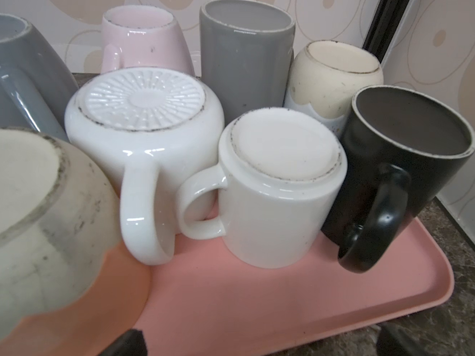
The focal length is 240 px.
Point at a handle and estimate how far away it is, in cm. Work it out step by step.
Location: (366, 240)
Edge pixels: (352, 271), (402, 169)
Size in the image = √((402 − 352)² + (271 − 169)²) = 114 px
True size ≈ 6.3 cm
Distance from the camera = focal length × true size ÷ size in the image = 240 × 6.3 ÷ 114 = 13.3 cm
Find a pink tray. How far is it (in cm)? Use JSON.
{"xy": [227, 312], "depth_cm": 16.1}
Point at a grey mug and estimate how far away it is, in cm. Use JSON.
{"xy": [246, 29], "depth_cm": 17.2}
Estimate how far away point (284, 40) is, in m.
0.184
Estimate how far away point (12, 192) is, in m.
0.089
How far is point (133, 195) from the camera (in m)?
0.115
